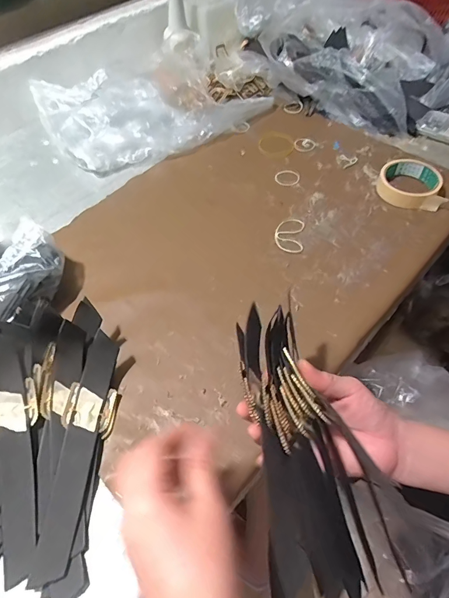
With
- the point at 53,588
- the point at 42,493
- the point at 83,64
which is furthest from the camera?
the point at 83,64

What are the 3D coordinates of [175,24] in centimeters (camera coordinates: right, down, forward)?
(-10.9, -60.9, 81.8)

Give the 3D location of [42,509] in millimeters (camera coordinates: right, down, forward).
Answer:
(-168, 196, 342)

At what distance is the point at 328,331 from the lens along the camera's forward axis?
1.485ft

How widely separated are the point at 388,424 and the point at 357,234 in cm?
30.0

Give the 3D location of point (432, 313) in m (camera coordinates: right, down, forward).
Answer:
(0.654, 0.047, 1.161)

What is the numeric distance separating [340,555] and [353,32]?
869 millimetres

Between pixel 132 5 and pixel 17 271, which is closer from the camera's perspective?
pixel 17 271

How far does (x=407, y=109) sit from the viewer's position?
683mm

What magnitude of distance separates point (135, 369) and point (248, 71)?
27.99 inches

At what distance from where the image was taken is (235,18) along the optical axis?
0.845 metres

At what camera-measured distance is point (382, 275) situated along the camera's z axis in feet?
1.661

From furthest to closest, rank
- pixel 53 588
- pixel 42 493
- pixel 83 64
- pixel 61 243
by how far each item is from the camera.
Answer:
pixel 83 64 > pixel 61 243 > pixel 42 493 > pixel 53 588

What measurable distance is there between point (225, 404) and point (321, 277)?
0.222m

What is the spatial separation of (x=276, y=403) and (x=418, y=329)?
104.6 centimetres

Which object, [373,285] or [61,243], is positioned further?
[61,243]

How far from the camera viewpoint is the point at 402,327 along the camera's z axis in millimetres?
1205

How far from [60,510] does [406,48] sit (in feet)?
3.026

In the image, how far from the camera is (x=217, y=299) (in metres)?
0.488

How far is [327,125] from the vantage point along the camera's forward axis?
2.376 feet

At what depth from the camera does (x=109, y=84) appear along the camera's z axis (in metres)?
0.699

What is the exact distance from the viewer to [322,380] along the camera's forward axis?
1.080 ft

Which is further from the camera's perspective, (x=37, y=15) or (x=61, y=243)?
(x=37, y=15)
